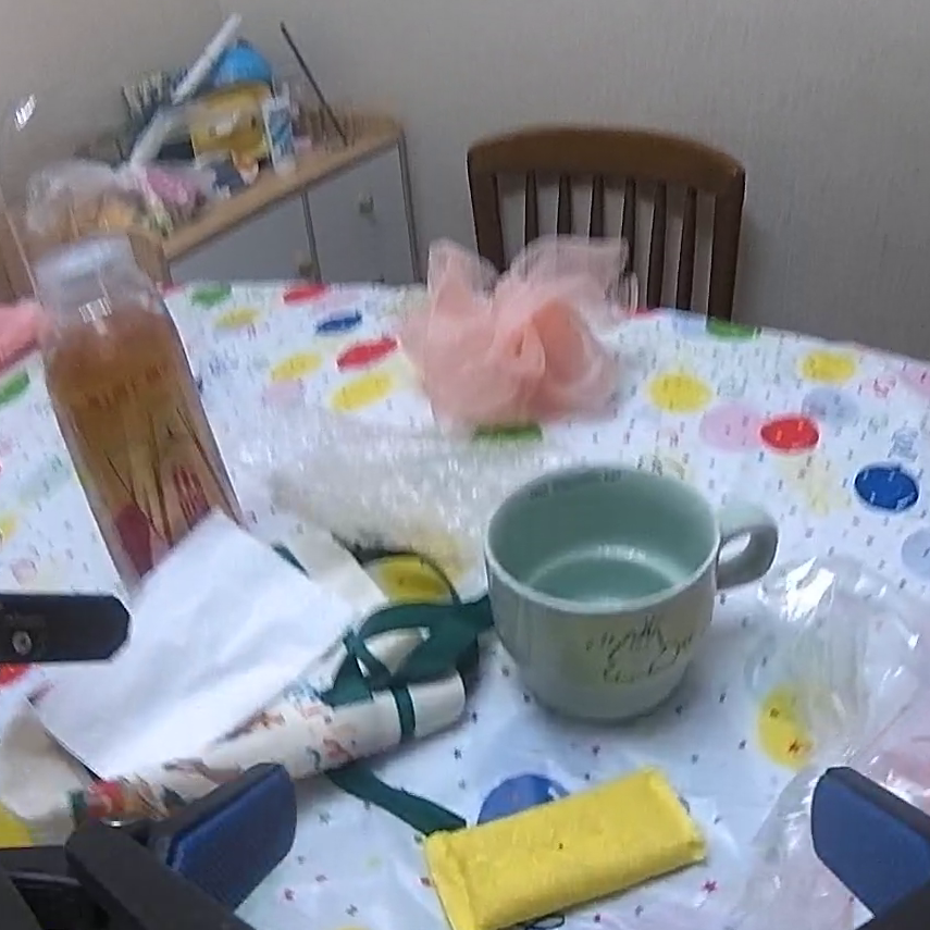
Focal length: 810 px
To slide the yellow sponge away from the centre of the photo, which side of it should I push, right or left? left
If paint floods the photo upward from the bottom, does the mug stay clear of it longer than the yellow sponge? yes
